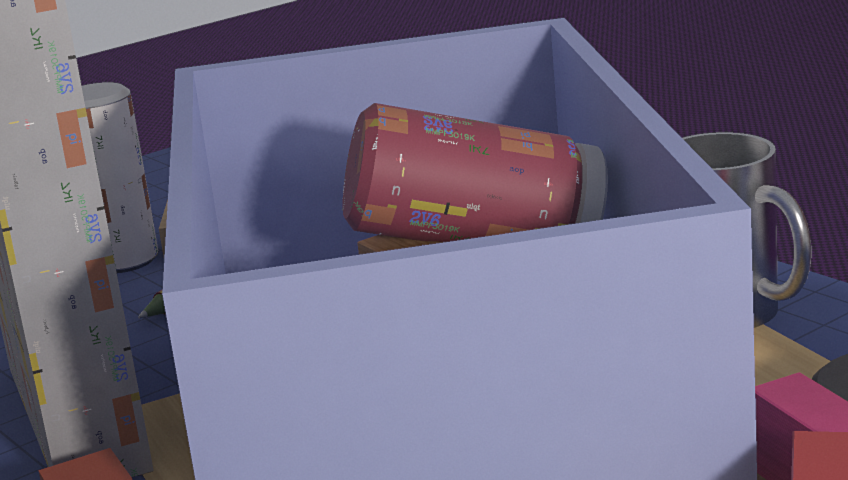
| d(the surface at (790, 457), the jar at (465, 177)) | 22.9 centimetres. |
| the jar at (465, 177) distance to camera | 85.1 centimetres. |
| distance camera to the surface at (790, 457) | 76.7 centimetres. |
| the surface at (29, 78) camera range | 77.3 centimetres. |
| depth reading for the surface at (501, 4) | 553.1 centimetres. |
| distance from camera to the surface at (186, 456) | 88.0 centimetres. |
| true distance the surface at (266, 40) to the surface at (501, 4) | 84.9 centimetres. |
